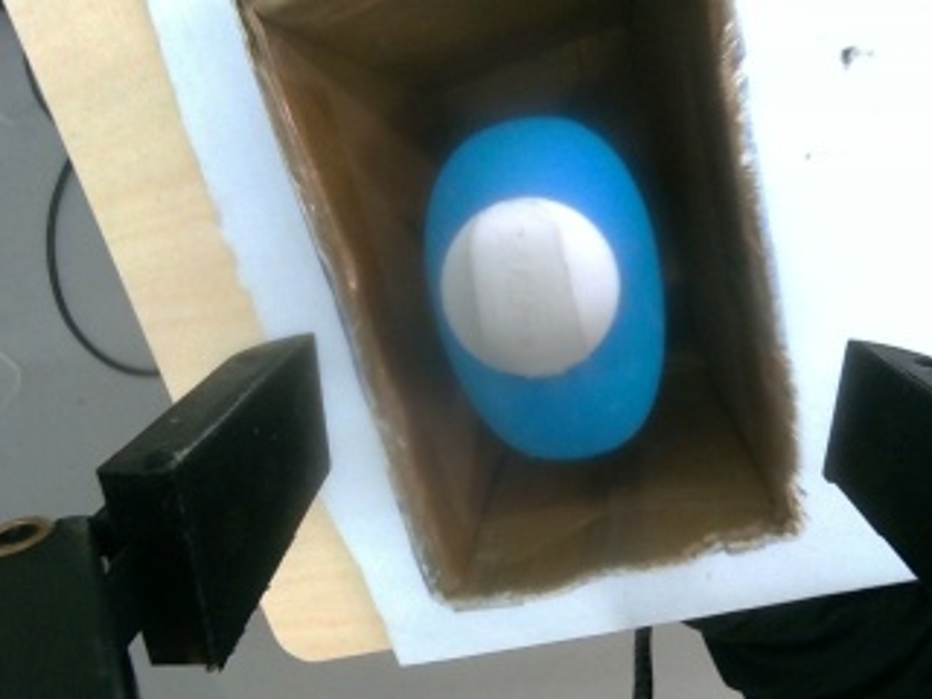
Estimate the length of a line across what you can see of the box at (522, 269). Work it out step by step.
Real size: about 9.8 cm
Opposite edges: (343, 308), (759, 218)
Size in pixels = sqrt((759 - 343)^2 + (308 - 218)^2) = 426 px
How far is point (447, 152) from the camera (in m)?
0.281
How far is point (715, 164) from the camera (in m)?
0.150
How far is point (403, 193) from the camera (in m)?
0.208
